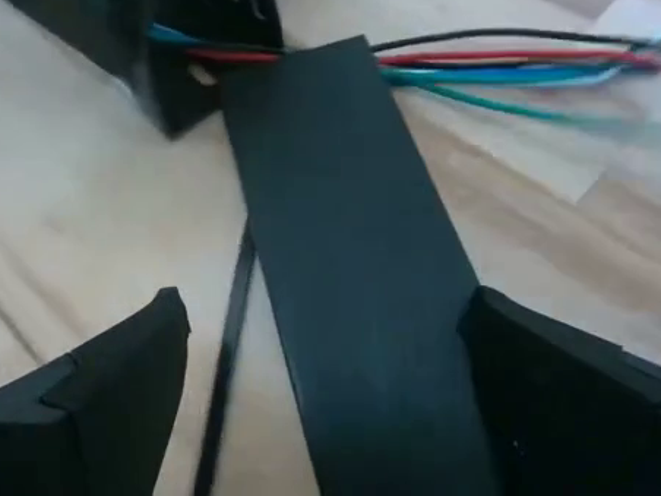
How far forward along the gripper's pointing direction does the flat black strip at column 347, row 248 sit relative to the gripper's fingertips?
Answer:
1.5 cm
